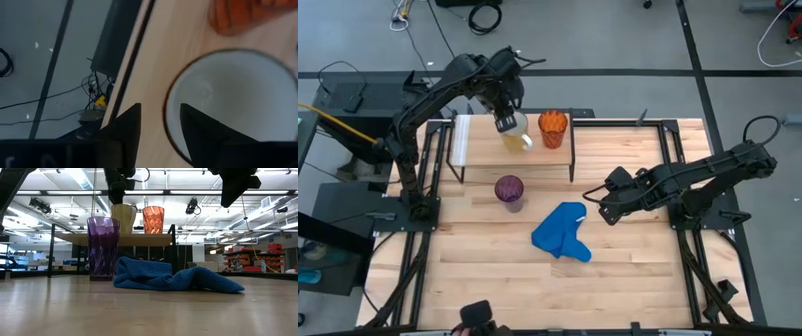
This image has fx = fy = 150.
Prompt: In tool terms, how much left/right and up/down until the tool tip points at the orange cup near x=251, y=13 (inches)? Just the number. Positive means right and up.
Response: (+2.8, +2.7)

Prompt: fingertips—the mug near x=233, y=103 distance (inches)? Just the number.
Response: 5.5

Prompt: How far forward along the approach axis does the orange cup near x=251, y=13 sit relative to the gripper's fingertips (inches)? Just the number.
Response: 1.4

